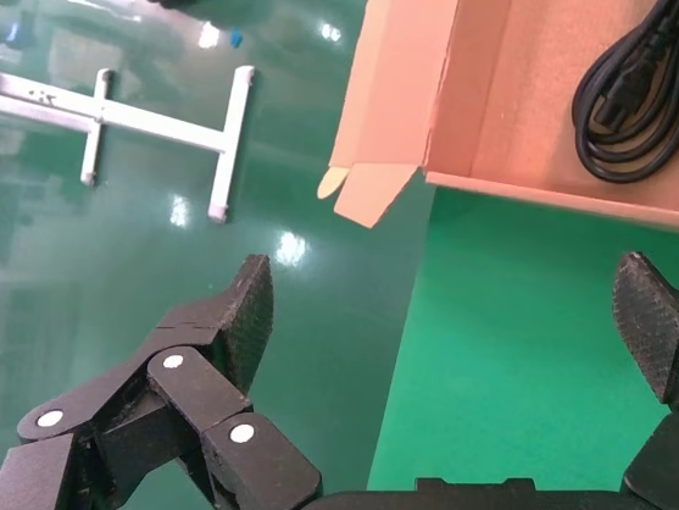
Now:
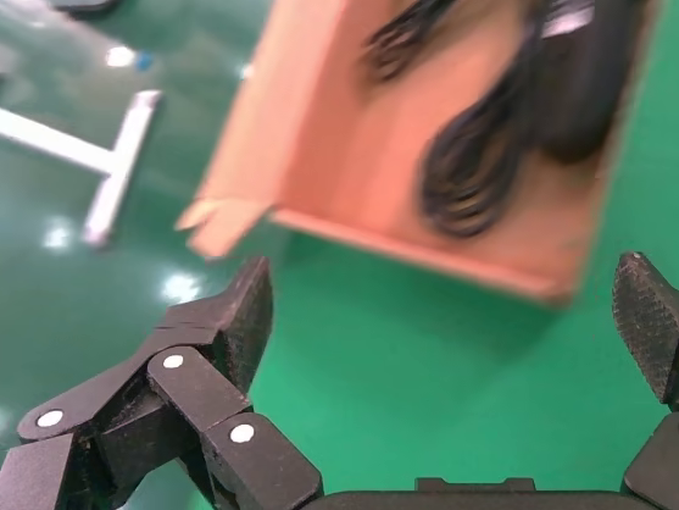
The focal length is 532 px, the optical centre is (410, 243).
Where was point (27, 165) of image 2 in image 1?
[147, 153]
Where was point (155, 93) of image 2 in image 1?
[249, 67]
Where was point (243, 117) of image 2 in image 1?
[362, 80]
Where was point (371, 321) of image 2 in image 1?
[531, 275]
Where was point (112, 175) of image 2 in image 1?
[225, 152]
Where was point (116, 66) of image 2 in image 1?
[210, 47]
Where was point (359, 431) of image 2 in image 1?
[530, 385]
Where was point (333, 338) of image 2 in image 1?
[492, 295]
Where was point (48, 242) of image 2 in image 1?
[176, 221]
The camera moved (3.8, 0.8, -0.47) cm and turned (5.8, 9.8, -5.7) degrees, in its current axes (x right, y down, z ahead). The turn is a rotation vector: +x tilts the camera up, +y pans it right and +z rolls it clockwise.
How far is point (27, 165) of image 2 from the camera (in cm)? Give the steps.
Match in image 1: (147, 153)
Lens distortion: small
Without the rotation = (147, 153) rotated by (-5.8, -9.8, 5.7) degrees = (36, 168)
Disparity in x = 36 - 27 = 9 px, too small to triangulate
Depth by eye ≈ 152.4 cm
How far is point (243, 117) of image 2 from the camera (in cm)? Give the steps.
Match in image 1: (362, 80)
Lens distortion: small
Without the rotation = (362, 80) rotated by (-5.8, -9.8, 5.7) degrees = (285, 125)
Disparity in x = 285 - 243 = 42 px
Pixels from centre = 285 - 410 = -125 px
Depth = (focal length * move right - pixels from centre * move ahead) / disparity = (532 * 3.8 - (-125) * (-0.47)) / 42 = (2021.6 - 58.75) / 42 = 1962.85 / 42 = 46.7 cm
